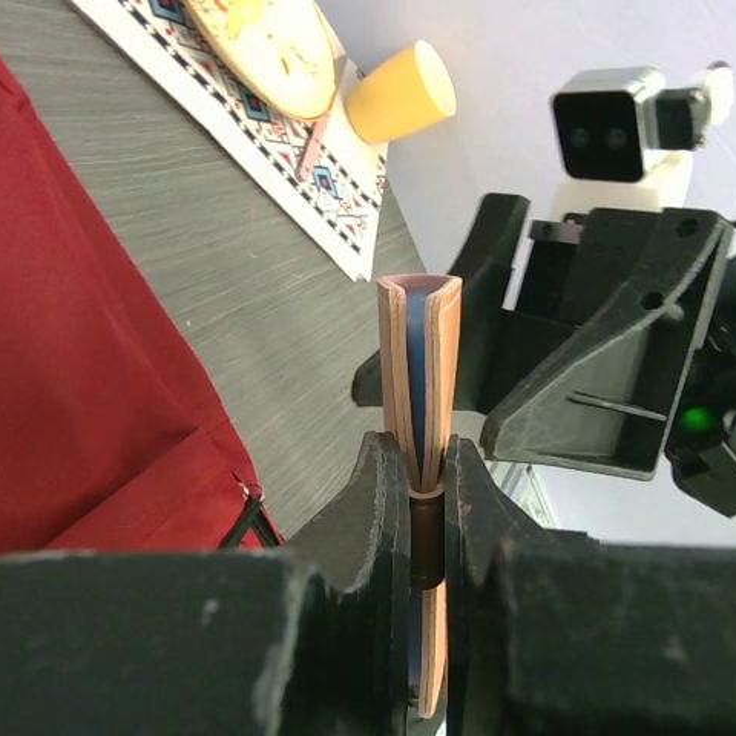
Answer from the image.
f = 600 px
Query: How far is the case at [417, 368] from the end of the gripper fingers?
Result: 32 millimetres
